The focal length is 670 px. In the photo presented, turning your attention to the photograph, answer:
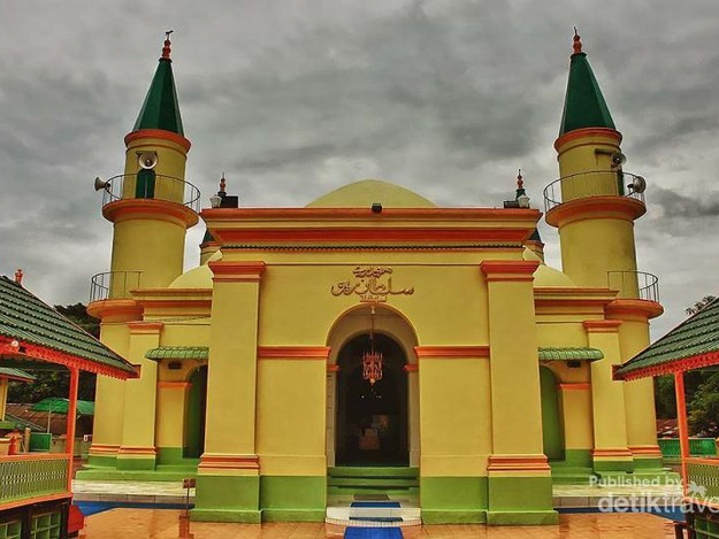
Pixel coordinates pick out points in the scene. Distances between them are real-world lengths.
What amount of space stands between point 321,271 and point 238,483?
3.85 meters

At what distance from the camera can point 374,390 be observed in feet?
53.4

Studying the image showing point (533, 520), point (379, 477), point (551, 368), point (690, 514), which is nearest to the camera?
point (690, 514)

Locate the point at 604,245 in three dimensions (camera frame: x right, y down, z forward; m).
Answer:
(6.30, -0.62, 17.29)

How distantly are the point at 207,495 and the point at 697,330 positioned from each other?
793cm

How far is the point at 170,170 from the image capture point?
61.5 feet

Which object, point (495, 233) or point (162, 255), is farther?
point (162, 255)

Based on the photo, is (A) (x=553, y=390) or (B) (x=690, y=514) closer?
(B) (x=690, y=514)

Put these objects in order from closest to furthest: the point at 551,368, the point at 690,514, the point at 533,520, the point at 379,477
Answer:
the point at 690,514 < the point at 533,520 < the point at 379,477 < the point at 551,368

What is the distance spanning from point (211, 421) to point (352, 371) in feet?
17.1

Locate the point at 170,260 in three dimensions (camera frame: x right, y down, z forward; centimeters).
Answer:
(-512, -25, 1833)

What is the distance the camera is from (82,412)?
25.3 m

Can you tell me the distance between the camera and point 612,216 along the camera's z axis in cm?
1741

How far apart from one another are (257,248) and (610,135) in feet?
35.8

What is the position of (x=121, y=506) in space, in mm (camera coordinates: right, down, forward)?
(-4611, 4590, 13099)

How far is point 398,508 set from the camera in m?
11.5

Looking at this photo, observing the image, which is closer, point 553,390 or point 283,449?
point 283,449

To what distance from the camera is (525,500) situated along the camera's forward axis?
11.0 m

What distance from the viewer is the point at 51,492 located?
28.7ft

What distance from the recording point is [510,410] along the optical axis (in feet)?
37.5

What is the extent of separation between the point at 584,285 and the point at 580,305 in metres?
1.63

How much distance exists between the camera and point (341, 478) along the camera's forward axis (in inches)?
513

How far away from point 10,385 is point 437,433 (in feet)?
83.7
